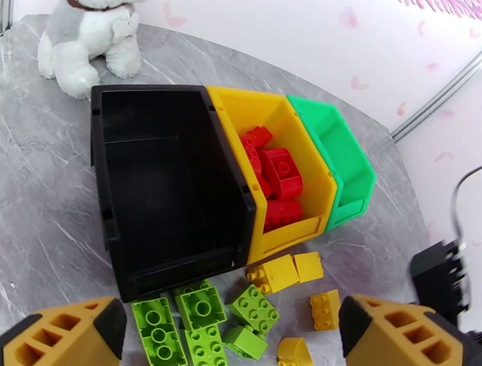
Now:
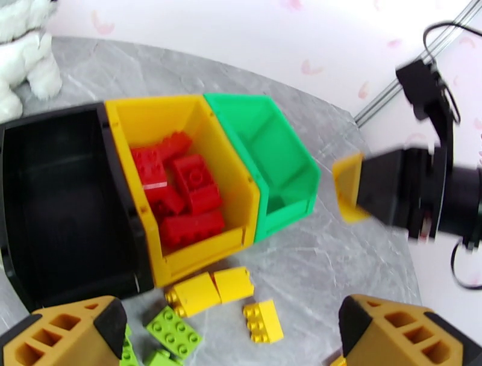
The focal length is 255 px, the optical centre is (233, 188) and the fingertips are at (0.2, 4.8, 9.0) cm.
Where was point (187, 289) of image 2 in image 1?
[273, 267]
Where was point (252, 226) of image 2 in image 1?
[326, 216]
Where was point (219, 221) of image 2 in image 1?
[298, 209]
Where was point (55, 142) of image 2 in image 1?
[148, 117]
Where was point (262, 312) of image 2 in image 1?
[329, 298]
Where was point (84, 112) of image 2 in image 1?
[186, 93]
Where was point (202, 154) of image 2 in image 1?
[285, 148]
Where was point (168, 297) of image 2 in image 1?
[252, 275]
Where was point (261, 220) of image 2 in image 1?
[334, 212]
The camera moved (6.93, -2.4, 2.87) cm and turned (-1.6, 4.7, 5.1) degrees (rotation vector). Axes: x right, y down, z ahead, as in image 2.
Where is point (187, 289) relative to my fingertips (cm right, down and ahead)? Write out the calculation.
Same point in image 1: (273, 267)
Lens distortion: too large to triangulate
Estimated depth ≈ 21.7 cm
Right of the camera ≈ -4.2 cm
Down from the camera ≈ 9.3 cm
From the fingertips = (right, down, depth) - fingertips = (-4.2, 9.3, 21.7) - (0.2, 4.8, 9.0) = (-4.4, 4.5, 12.7) cm
If I closed now, would that point be between the fingertips? no
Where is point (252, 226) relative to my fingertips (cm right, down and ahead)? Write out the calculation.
Same point in image 1: (326, 216)
Lens distortion: too large to triangulate
Estimated depth ≈ 26.5 cm
Right of the camera = (x - centre x) × depth / focal length = (252 - 233) × 26.5 / 255 = 2.0 cm
Down from the camera = (y - centre y) × depth / focal length = (226 - 188) × 26.5 / 255 = 3.9 cm
From the fingertips = (right, down, depth) - fingertips = (2.0, 3.9, 26.5) - (0.2, 4.8, 9.0) = (1.8, -0.9, 17.5) cm
If I closed now, would that point be between the fingertips? no
